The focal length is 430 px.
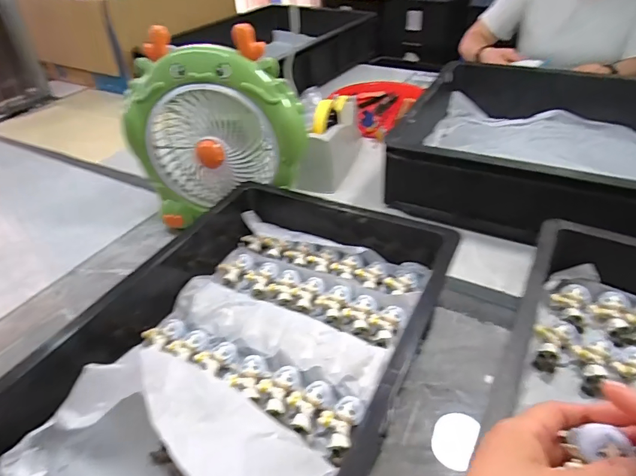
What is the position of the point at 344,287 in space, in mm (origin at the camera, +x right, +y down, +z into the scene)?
(32, 60, 519)

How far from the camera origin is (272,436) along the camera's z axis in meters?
0.344

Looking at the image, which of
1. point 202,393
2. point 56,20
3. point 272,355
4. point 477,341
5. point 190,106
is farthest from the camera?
point 56,20

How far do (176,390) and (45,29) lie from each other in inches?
44.48

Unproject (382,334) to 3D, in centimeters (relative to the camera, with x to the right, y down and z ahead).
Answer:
(7.0, 10.4, 46.7)

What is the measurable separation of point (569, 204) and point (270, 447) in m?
0.495

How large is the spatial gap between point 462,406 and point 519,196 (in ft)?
1.054

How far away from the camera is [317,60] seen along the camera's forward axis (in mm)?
1045

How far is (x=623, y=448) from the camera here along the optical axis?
0.244m

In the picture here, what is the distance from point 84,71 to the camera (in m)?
1.148

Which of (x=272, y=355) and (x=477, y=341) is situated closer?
(x=272, y=355)

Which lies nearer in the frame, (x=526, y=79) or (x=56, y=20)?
(x=526, y=79)

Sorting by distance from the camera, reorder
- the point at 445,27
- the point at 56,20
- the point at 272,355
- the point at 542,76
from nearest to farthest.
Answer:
the point at 272,355 → the point at 542,76 → the point at 56,20 → the point at 445,27

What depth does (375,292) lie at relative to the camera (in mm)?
514

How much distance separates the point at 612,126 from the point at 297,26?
95.7 centimetres

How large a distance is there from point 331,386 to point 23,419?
26.2 centimetres

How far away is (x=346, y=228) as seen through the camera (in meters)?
0.626

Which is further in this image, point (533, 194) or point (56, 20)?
point (56, 20)

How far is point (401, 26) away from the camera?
214.6cm

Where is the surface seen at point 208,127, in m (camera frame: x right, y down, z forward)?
(-0.148, -0.150, 0.587)

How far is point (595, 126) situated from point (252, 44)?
64.4cm

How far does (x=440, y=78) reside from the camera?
2.680 feet

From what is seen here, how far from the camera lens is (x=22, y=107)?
3.391ft
